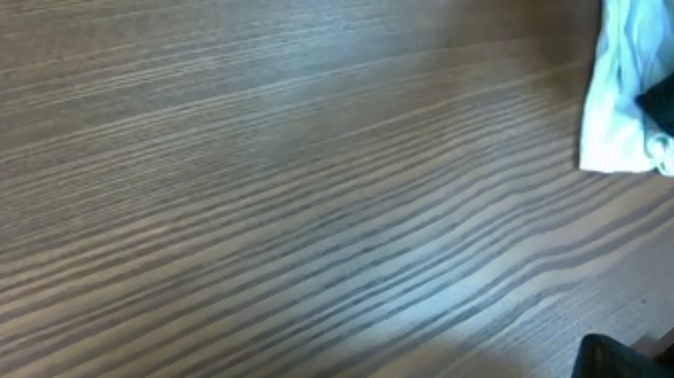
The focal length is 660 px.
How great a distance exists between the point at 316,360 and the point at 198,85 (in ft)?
0.503

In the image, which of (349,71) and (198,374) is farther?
(349,71)

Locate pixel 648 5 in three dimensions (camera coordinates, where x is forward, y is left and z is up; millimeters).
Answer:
(536, -245, 147)

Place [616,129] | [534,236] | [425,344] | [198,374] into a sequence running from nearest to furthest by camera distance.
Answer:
1. [198,374]
2. [425,344]
3. [534,236]
4. [616,129]

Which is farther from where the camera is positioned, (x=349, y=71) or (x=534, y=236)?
(x=534, y=236)

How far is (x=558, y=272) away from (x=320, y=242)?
19.3 cm

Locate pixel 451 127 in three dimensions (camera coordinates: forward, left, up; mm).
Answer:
(415, -70, 39)

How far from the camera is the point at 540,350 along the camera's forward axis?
0.445 metres

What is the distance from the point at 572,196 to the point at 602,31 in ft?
0.453

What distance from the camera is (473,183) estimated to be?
42.2 centimetres

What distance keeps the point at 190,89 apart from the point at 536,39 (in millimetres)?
271

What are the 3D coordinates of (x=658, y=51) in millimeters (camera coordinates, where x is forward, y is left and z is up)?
(537, -252, 110)

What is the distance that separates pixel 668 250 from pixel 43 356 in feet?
1.535

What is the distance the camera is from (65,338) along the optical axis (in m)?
0.271

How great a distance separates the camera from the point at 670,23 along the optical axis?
1.786 ft

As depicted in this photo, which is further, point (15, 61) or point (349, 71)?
point (349, 71)

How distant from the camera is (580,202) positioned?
484 mm

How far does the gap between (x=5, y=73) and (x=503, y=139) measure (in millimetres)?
308

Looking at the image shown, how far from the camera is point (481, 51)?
43.7cm

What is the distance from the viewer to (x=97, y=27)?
0.287 m

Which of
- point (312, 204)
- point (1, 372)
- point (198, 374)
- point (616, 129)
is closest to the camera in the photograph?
point (1, 372)

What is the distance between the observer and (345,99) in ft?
1.207

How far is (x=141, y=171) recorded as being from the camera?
295 mm
